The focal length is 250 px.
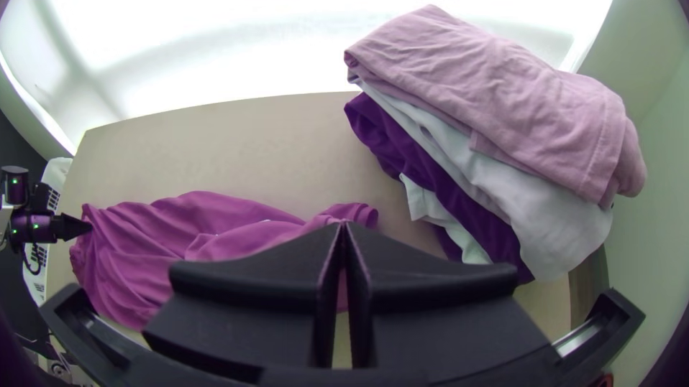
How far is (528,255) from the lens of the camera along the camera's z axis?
0.155m

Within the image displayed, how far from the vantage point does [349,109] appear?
27.8 centimetres

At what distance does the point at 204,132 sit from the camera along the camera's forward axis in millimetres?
396

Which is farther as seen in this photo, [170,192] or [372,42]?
[170,192]

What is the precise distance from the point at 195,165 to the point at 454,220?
40.1 cm

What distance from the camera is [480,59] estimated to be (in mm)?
171

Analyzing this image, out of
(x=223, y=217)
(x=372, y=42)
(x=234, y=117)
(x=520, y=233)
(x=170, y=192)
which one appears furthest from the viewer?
(x=234, y=117)

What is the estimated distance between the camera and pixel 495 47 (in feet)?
0.551

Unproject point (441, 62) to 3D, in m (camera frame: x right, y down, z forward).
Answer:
(0.090, -0.118, 0.190)

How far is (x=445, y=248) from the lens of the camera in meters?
0.294

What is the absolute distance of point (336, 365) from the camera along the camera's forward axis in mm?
243

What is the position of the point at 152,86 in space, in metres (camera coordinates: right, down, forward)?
(-0.500, -0.257, 0.449)

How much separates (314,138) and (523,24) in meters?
0.517

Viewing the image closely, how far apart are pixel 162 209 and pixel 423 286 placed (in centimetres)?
41.4

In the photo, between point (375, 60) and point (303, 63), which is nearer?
point (375, 60)

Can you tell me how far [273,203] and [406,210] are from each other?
0.182 meters

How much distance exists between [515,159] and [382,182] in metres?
0.198

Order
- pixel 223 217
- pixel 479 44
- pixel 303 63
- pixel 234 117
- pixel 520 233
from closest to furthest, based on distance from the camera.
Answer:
pixel 520 233 < pixel 479 44 < pixel 223 217 < pixel 234 117 < pixel 303 63

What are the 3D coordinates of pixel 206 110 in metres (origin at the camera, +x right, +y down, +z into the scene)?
(-0.278, -0.160, 0.420)

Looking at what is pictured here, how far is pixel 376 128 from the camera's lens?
26.9cm

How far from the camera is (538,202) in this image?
150mm

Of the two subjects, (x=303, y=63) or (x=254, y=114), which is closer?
(x=254, y=114)
